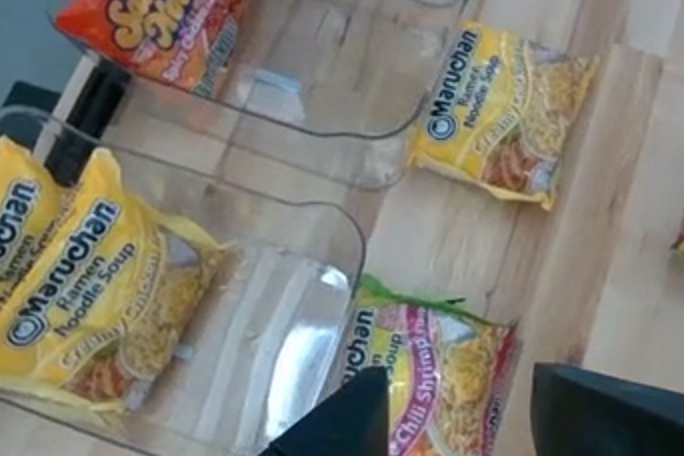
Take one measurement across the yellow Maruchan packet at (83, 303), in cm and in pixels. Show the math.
Actual size ≈ 10.7 cm
Endpoints: (32, 269), (169, 360)
Size in pixels = sqrt((169 - 32)^2 + (360 - 269)^2) = 164 px
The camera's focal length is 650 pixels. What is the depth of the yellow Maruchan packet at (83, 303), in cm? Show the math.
Depth = focal length * actual size / size in pixels = 650 * 10.7 / 164 = 42.4 cm
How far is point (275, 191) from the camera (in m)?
0.50
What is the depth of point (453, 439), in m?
0.41
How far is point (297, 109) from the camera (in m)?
0.51
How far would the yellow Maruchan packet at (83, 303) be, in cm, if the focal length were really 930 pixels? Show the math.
Depth = focal length * actual size / size in pixels = 930 * 10.7 / 164 = 60.7 cm
